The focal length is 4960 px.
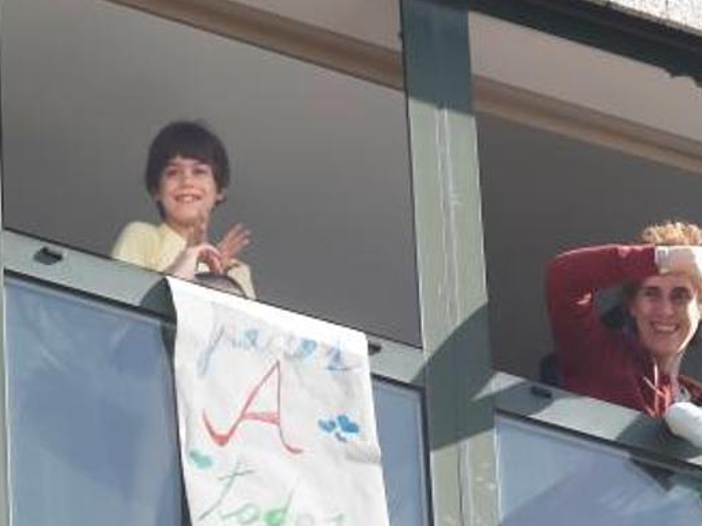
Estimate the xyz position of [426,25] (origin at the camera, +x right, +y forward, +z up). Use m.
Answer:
(0.22, 14.36, 0.69)

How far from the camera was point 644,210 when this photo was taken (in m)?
17.6

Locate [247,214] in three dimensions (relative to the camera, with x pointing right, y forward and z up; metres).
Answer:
(-0.37, 18.00, 0.17)

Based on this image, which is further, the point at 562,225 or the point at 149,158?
the point at 562,225

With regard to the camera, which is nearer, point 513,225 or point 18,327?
point 18,327

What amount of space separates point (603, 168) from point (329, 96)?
109 centimetres

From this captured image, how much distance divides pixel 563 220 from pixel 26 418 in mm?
5322

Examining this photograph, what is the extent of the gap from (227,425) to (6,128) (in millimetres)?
4488

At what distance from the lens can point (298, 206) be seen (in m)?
17.9

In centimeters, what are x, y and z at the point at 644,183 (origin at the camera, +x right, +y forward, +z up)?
(103, 1744, 28)

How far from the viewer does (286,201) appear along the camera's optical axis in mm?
17919

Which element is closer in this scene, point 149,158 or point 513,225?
point 149,158

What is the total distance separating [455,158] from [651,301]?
93 centimetres

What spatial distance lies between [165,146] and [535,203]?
345 cm

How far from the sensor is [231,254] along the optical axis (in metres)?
14.5

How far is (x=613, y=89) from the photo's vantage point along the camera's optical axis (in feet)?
49.4

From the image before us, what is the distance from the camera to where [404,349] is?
13788 mm

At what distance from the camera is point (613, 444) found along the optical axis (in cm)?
1412

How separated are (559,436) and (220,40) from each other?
3.21m

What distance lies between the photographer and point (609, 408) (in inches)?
559

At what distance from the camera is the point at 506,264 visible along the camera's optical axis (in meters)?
18.5
